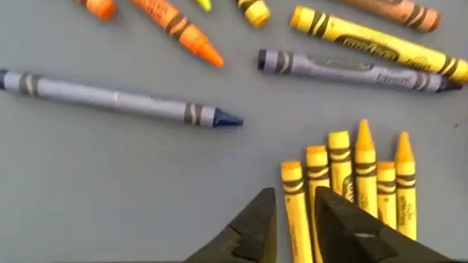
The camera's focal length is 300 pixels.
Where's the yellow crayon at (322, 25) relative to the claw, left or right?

To line up with the yellow crayon at (322, 25), the gripper must shift right.

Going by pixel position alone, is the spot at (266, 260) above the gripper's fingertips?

No.

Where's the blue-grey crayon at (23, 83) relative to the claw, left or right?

To line up with the blue-grey crayon at (23, 83), the gripper must shift left.

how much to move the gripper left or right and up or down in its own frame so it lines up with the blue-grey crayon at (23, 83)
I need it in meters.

Aligning the claw with the blue-grey crayon at (23, 83) in gripper coordinates takes 0.101 meters to the left and 0.043 meters up.

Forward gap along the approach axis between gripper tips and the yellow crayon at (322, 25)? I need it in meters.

In the gripper's forward direction, the gap from the tips to the yellow crayon at (322, 25) measures 0.035 meters.

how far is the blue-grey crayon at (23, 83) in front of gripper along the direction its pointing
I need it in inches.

The along-axis distance from the fingertips to the blue-grey crayon at (23, 83) works out to 0.6 inches.

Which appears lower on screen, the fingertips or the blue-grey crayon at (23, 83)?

In the image, the fingertips appear lower than the blue-grey crayon at (23, 83).

